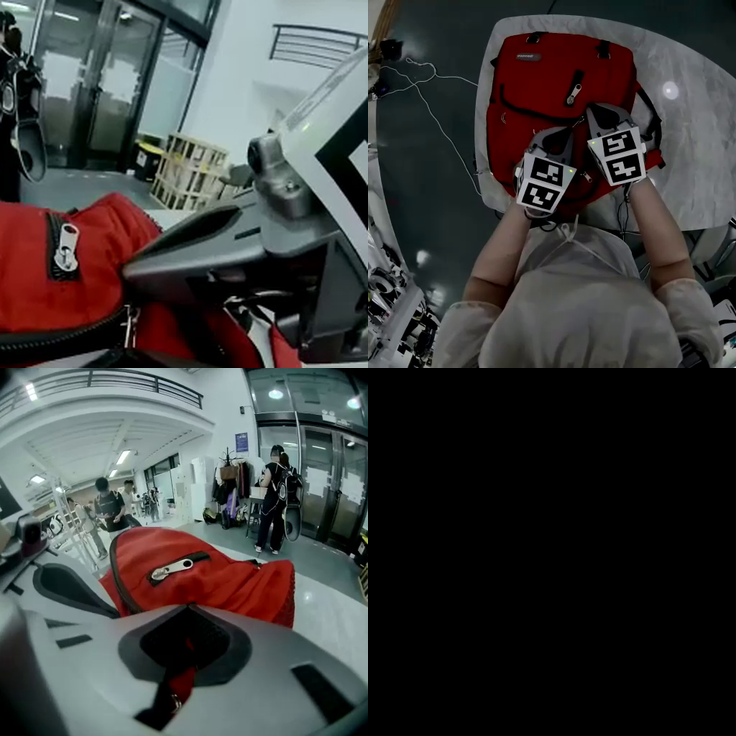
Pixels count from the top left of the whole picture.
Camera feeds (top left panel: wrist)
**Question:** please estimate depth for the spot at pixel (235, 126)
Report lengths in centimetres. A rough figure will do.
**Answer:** ~447 cm

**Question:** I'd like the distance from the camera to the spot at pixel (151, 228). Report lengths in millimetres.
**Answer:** ~230 mm

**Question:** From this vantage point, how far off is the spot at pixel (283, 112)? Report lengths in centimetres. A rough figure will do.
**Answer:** ~543 cm

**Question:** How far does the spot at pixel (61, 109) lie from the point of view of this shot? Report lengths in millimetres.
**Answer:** ~2583 mm

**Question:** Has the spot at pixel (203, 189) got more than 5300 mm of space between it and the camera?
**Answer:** no

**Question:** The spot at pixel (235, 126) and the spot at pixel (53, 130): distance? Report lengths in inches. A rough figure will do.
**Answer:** ~127 in

